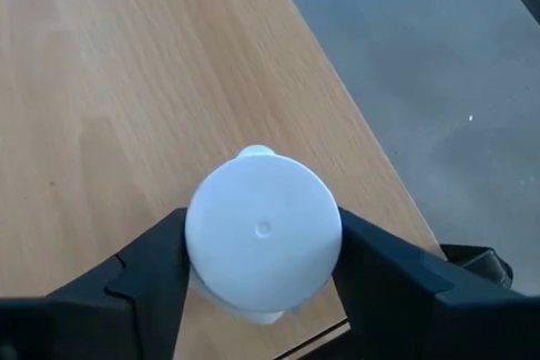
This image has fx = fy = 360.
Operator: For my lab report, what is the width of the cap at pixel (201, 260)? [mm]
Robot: 38 mm
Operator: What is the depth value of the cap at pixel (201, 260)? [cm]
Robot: 8.6 cm
